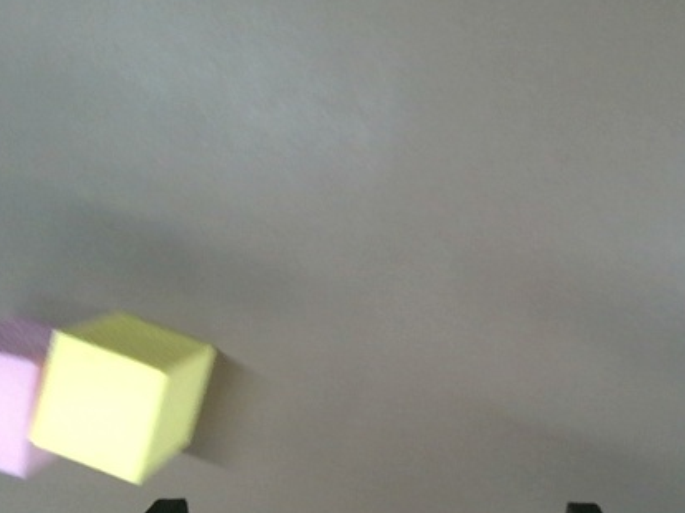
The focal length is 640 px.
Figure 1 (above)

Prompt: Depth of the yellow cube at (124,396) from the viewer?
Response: Approximately 32.9 centimetres

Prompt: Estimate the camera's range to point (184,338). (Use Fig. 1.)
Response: Approximately 38.1 centimetres

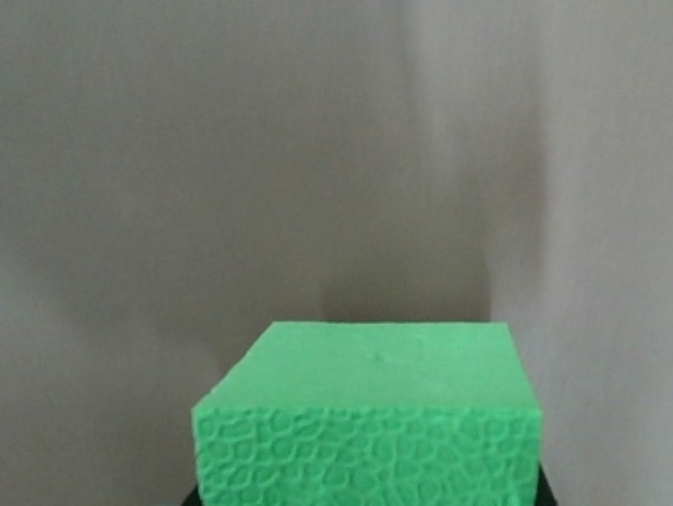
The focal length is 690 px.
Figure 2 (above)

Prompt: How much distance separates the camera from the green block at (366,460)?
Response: Approximately 12.0 centimetres

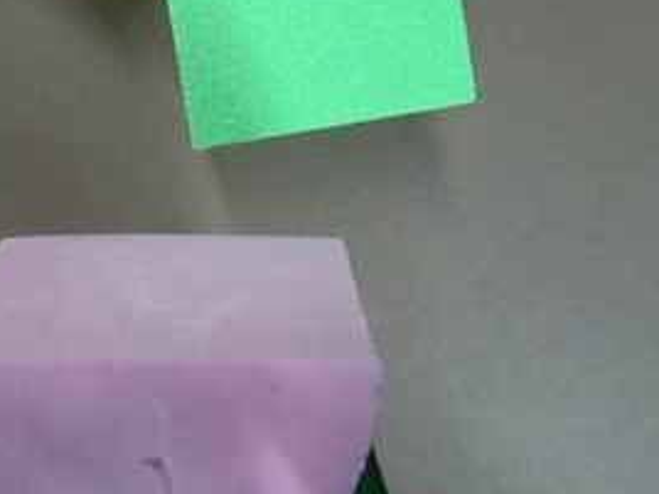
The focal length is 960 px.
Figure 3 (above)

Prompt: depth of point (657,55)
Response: Approximately 26.4 centimetres

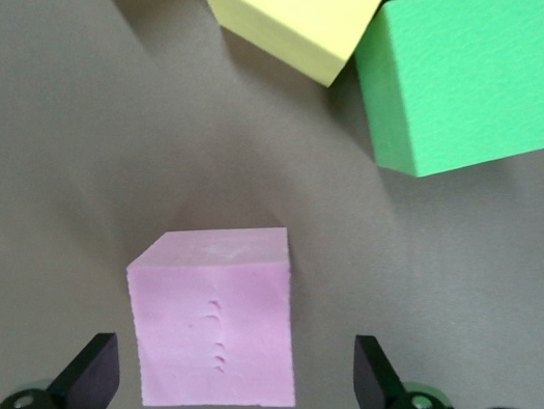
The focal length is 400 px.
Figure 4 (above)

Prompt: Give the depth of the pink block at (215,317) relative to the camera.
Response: Approximately 15.4 centimetres

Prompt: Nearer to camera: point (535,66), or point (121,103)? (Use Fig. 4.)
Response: Point (535,66)

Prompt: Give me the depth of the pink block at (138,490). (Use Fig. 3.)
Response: Approximately 12.8 centimetres

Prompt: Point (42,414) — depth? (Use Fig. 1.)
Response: Approximately 33.8 centimetres

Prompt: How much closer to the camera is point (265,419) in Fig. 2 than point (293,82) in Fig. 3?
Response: 7.4 centimetres

